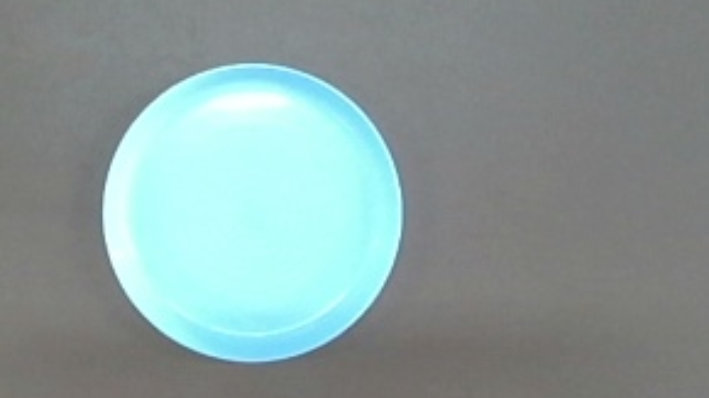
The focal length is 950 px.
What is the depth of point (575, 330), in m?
0.608
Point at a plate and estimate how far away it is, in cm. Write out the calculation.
Pixel: (253, 196)
Edge pixels: (103, 212), (402, 212)
Span in pixels = 402 - 103 = 299 px
Real span ~ 18.6 cm
Distance from the camera = focal length * real span / span in pixels = 950 * 18.6 / 299 = 59.1 cm
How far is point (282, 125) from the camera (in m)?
0.590
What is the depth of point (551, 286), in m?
0.604
